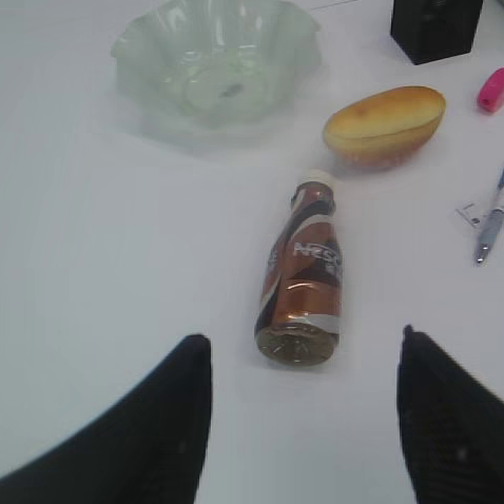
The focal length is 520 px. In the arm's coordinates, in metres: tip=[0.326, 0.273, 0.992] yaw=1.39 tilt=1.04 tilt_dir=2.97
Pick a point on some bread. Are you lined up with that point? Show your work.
Bread: pixel (384, 127)
Spot straight below the gripper: below the picture
Error right in the picture ≈ 0.069 m
Error up in the picture ≈ 0.301 m
Picture right, in the arm's axes = (cos(yaw), sin(yaw)) = (cos(1.39), sin(1.39)) = (0.180, 0.984)
Picture up, in the arm's axes = (-sin(yaw), cos(yaw)) = (-0.984, 0.180)
Move = error right × picture right + error up × picture up = 0.069 × (0.180, 0.984) + 0.301 × (-0.984, 0.180) = (-0.284, 0.122) m
New position = tip + move = (0.326, 0.273) + (-0.284, 0.122) = (0.042, 0.395) m
Distance to move = √((-0.284)² + 0.122²) = 0.309 m
Lined up (within 0.02 m)? 0.309 ≥ 0.02, so no
